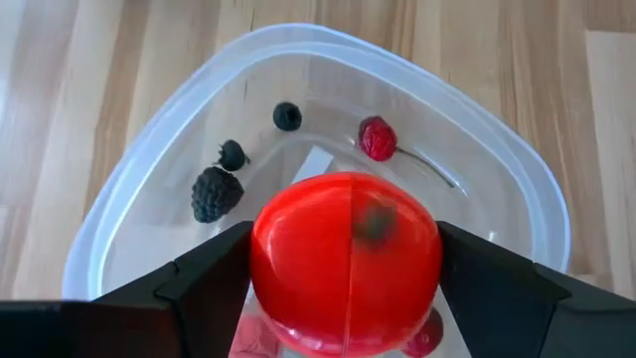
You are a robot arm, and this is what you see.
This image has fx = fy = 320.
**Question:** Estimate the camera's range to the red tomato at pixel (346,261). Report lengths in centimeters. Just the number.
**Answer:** 8.2

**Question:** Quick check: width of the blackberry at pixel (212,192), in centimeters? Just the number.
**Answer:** 2.6

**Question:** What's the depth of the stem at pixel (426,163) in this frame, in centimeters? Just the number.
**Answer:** 17.6

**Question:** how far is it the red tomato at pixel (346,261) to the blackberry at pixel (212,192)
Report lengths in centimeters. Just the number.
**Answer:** 9.3

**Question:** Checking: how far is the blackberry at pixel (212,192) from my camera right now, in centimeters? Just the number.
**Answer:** 15.3

